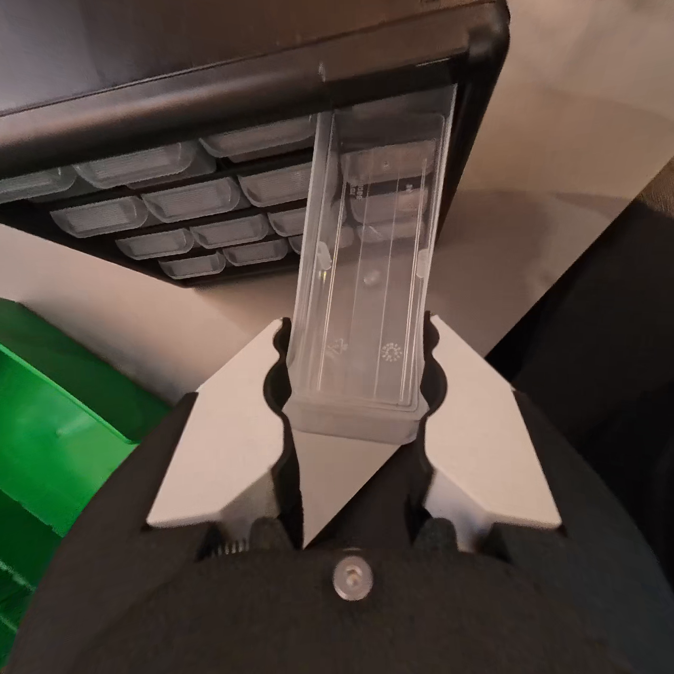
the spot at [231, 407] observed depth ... 0.086 m.
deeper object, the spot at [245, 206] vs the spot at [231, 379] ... The spot at [245, 206].
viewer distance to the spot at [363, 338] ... 0.155 m.
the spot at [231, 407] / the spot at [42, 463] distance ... 0.430 m.
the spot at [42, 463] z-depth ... 0.373 m.
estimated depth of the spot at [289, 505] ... 0.076 m.
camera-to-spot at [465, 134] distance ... 0.154 m.
